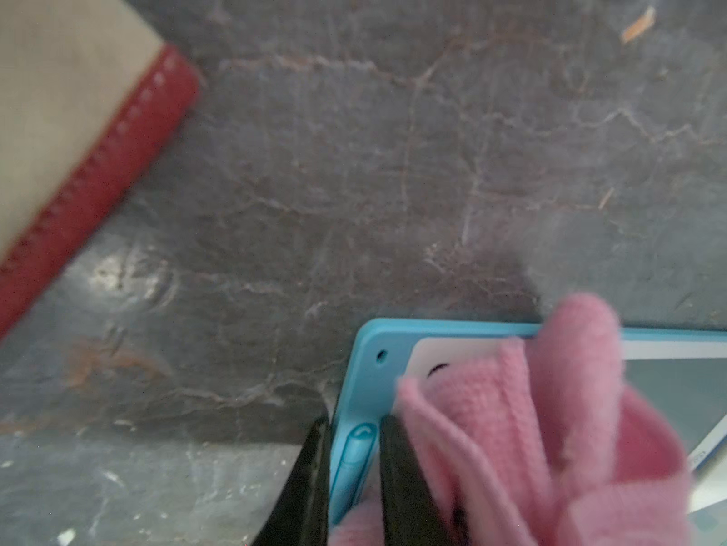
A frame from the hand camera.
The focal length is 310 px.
**Please report the distance between the lens and the grey screen near (691, 392). (Unit: centimetres) Round it. Digits only.**
17

**Determine the distance from the surface at (254, 284) to the grey screen near (691, 392). (Unit: centimetres) Round it. Digits only.**
22

**Need depth of the surface at (254, 284) from the camera. (Unit: centimetres) Round it. Digits only.**
7

**From the camera, how far is the surface at (172, 326) (centimetres)? Round it. Digits only.**
7

**What depth would a depth sensor at the camera report for the surface at (11, 366) (centimetres)? Round it. Digits only.**
6

